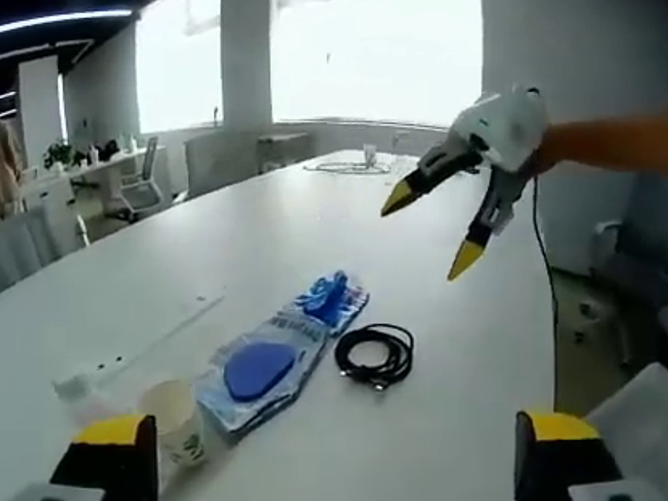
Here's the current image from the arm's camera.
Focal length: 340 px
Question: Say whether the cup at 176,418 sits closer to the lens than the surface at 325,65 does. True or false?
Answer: true

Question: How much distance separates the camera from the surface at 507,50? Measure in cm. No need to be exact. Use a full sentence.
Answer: From the viewpoint of this photo, the surface at 507,50 is 173cm away.

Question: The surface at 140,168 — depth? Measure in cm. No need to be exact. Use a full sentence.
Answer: In this image, the depth of the surface at 140,168 is roughly 307cm.

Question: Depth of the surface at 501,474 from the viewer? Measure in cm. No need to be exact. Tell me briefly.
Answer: The surface at 501,474 lies at roughly 27cm from the camera.

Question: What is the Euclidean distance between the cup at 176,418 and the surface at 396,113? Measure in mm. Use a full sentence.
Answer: In the real scene, the cup at 176,418 and the surface at 396,113 are separated by 2486mm, point to point.

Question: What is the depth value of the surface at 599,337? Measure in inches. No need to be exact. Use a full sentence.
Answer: Seen from the camera, the surface at 599,337 lies at a depth of 58in.

